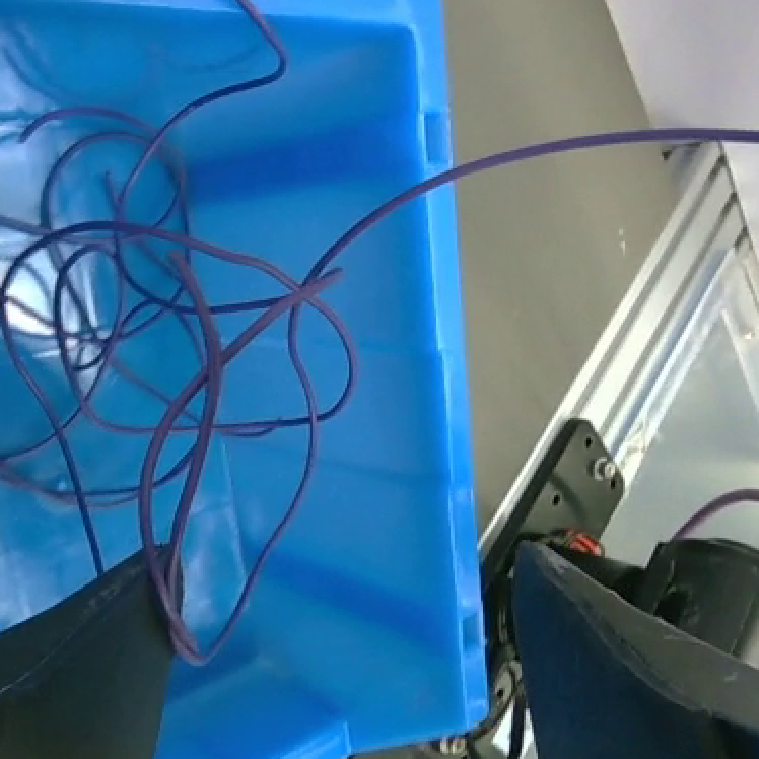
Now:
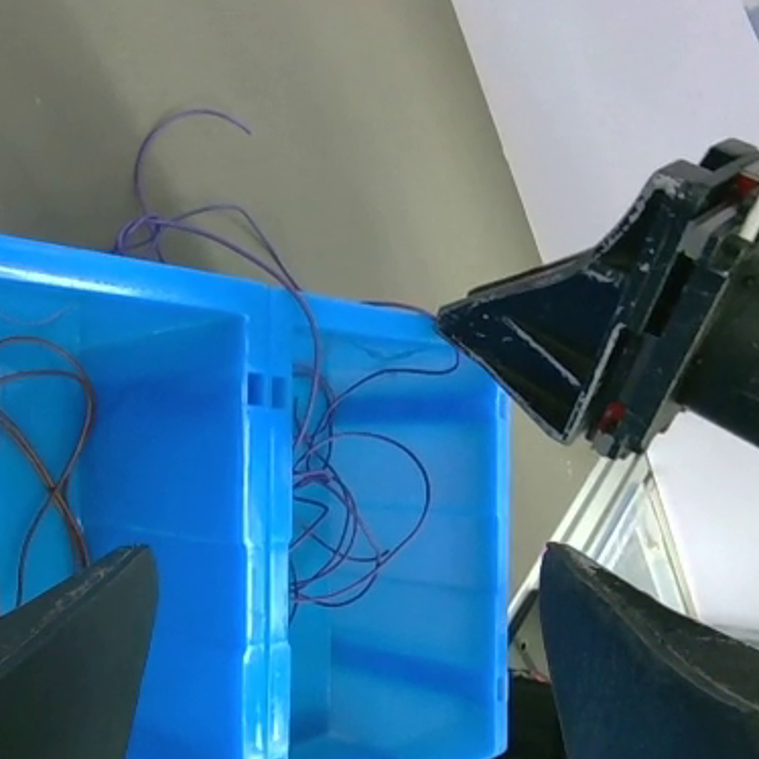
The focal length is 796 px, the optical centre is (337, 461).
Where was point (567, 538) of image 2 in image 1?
[619, 344]
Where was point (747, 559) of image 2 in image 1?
out of view
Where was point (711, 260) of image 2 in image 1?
moved
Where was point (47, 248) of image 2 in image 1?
out of view
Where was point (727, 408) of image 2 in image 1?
moved
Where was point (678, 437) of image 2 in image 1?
out of view
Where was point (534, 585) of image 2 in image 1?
[573, 410]
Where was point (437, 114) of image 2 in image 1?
out of view
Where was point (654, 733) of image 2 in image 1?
on the gripper
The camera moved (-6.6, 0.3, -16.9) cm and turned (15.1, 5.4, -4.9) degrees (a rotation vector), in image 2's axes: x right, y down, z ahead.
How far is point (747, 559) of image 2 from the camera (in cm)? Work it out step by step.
Match in image 1: out of view, so can't triangulate
Depth: about 73.7 cm
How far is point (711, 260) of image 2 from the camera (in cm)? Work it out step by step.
Match in image 1: it moved, so can't triangulate
Depth: about 22.8 cm
